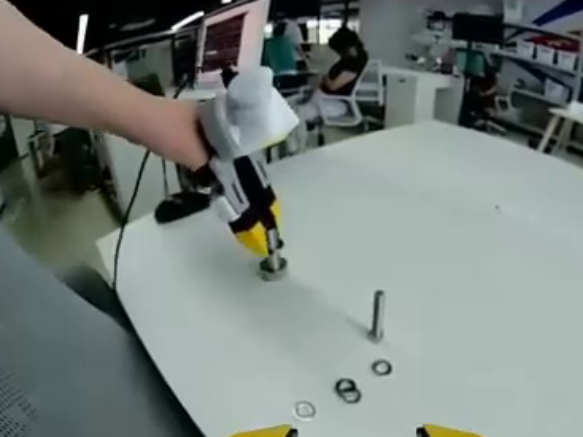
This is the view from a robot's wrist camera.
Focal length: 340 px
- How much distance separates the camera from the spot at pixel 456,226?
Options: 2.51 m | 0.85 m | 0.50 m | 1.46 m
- 0.50 m
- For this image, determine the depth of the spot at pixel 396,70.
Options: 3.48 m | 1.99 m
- 3.48 m
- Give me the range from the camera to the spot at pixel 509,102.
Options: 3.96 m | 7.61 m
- 3.96 m
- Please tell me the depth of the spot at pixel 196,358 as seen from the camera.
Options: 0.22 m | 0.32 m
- 0.32 m
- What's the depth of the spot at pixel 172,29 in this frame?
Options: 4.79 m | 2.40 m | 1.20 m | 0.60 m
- 4.79 m
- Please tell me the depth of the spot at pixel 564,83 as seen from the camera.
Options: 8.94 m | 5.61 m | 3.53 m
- 3.53 m
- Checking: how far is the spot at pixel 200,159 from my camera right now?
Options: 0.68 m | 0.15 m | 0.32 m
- 0.32 m
